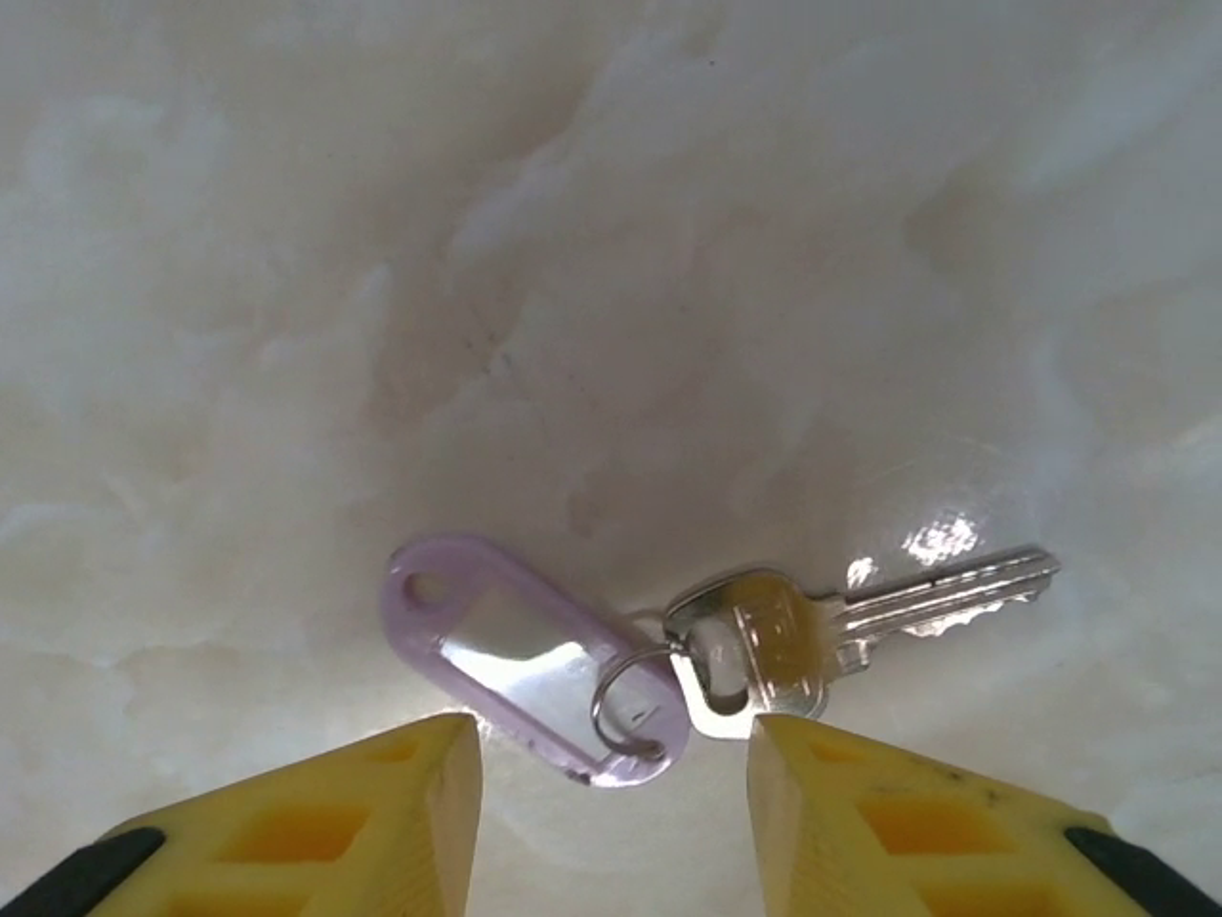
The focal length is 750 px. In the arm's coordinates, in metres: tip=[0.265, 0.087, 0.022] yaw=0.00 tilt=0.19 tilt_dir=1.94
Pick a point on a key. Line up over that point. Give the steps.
Key: pixel (760, 648)
Spot straight below the gripper: (622, 683)
Gap right in the image ≈ 0.019 m
Gap up in the image ≈ 0.007 m
Image right, in the arm's axes = (cos(yaw), sin(yaw)) = (cos(0.00), sin(0.00)) = (1.000, 0.000)
Image up, in the arm's axes = (-sin(yaw), cos(yaw)) = (0.000, 1.000)
Move = gap right × image right + gap up × image up = 0.019 × (1.000, 0.000) + 0.007 × (0.000, 1.000) = (0.019, 0.007) m
New position = tip + move = (0.265, 0.087) + (0.019, 0.007) = (0.284, 0.094) m
Length of the move = √(0.019² + 0.007²) = 0.02025 m
Already lined up (within 0.02 m)? 0.02025 ≥ 0.02, so no
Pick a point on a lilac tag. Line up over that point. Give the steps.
Lilac tag: pixel (485, 629)
Spot straight below the gripper: (622, 683)
Gap right in the image ≈ -0.019 m
Gap up in the image ≈ 0.009 m
Image right, in the arm's axes = (cos(yaw), sin(yaw)) = (cos(0.00), sin(0.00)) = (1.000, 0.000)
Image up, in the arm's axes = (-sin(yaw), cos(yaw)) = (0.000, 1.000)
Move = gap right × image right + gap up × image up = -0.019 × (1.000, 0.000) + 0.009 × (0.000, 1.000) = (-0.019, 0.009) m
New position = tip + move = (0.265, 0.087) + (-0.019, 0.009) = (0.246, 0.096) m
Length of the move = √((-0.019)² + 0.009²) = 0.021 m
Already lined up (within 0.02 m)? 0.021 ≥ 0.02, so no
